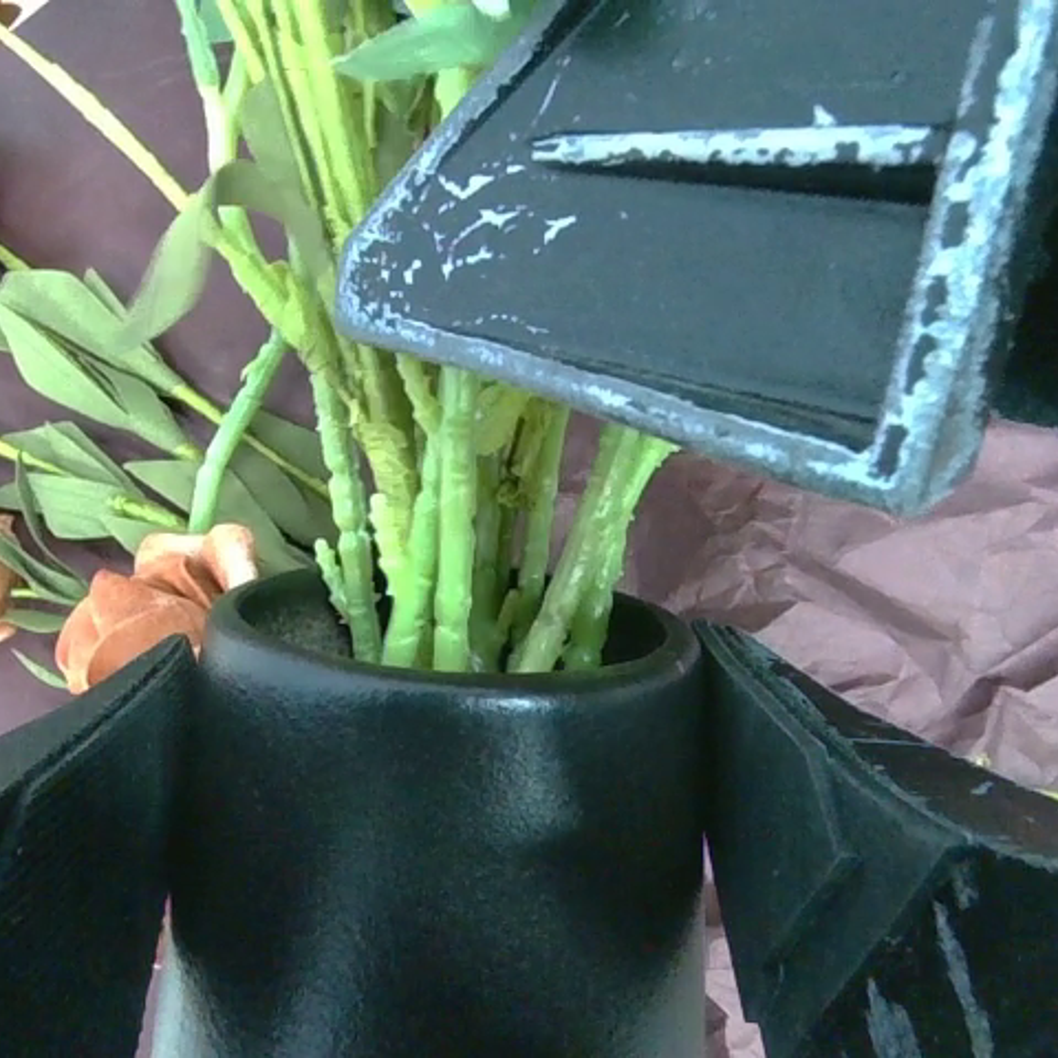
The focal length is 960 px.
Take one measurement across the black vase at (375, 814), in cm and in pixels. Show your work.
Physical size ≈ 6.5 cm
Opposite edges: (177, 814), (702, 814)
Size in pixels = 702 − 177 = 525 px
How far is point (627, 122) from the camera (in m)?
0.089
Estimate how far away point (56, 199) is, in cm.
23.6
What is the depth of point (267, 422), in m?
0.224
